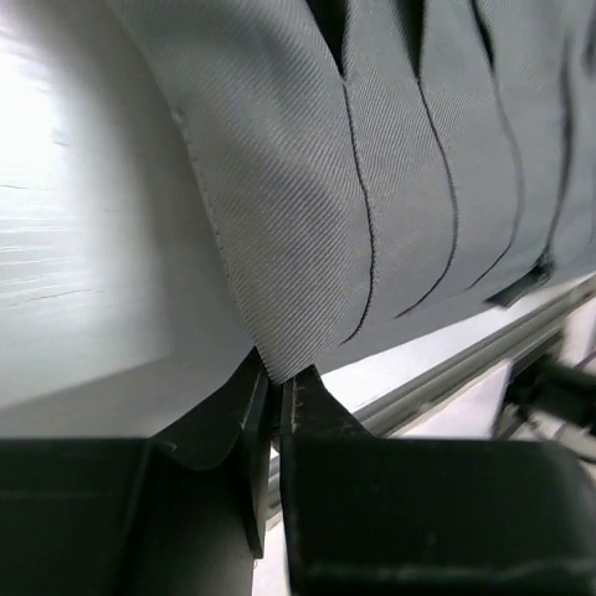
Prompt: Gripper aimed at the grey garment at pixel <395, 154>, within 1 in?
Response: no

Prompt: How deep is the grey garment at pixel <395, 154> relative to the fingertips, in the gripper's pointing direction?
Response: ~0.032 m

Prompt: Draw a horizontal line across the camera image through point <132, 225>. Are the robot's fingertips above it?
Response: no

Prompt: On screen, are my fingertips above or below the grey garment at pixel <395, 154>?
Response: below

